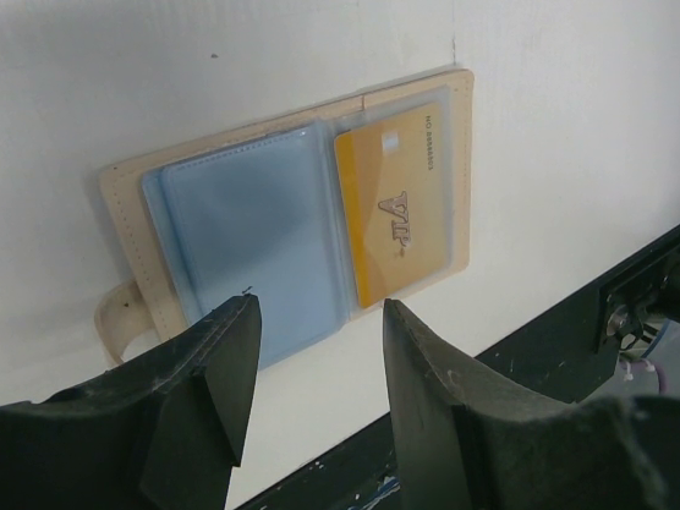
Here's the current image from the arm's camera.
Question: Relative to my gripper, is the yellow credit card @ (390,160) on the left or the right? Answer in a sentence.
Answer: Relative to the gripper, the yellow credit card is on the right.

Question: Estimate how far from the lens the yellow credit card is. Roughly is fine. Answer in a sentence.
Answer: From the lens, the yellow credit card is about 0.21 m away.

